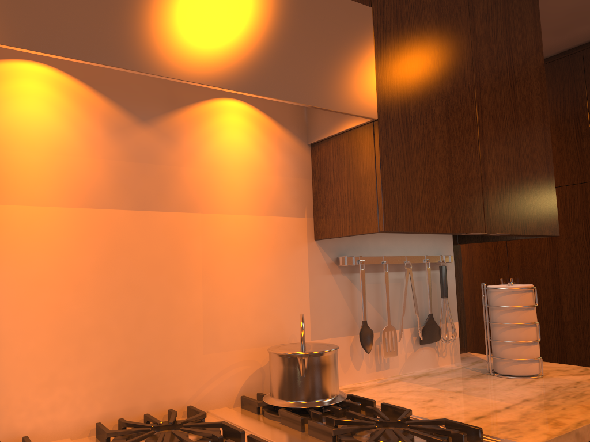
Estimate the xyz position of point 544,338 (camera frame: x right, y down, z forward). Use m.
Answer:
(1.55, 0.73, 3.19)

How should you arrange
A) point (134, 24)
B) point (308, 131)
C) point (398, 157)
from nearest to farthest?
1. point (134, 24)
2. point (398, 157)
3. point (308, 131)

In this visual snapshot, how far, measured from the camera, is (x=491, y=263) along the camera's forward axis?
351 cm

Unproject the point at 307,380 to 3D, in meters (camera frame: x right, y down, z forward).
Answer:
(0.03, 0.39, 1.26)

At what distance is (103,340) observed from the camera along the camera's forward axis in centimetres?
121

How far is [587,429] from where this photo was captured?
1.13 m

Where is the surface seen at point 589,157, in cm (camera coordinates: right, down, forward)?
(173, -37, 300)

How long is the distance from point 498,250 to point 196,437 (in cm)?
284

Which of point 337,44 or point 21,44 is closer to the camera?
point 21,44

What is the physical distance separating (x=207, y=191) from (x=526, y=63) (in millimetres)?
1263

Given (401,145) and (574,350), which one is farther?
(574,350)

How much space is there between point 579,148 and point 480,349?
148cm

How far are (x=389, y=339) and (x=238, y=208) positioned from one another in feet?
2.20

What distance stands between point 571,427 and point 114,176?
3.94ft

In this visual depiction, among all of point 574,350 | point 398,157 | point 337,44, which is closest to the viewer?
point 337,44

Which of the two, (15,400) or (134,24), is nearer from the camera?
(134,24)

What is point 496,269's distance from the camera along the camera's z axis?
3.48m

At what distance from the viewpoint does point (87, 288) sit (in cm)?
120

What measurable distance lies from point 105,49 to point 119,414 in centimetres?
83

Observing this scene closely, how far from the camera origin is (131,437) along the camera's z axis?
1132 millimetres

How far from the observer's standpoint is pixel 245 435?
114cm

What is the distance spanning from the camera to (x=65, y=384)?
3.79 ft

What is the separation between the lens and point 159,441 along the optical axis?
1023 millimetres
